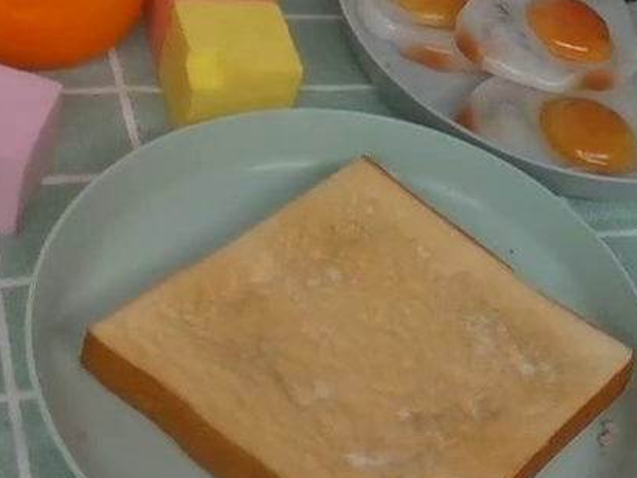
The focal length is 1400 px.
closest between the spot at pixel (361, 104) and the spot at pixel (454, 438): the spot at pixel (454, 438)
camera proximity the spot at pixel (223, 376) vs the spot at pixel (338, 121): the spot at pixel (223, 376)
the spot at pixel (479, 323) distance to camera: 41.7 cm
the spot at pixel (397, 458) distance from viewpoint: 37.9 cm
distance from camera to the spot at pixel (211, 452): 38.5 cm
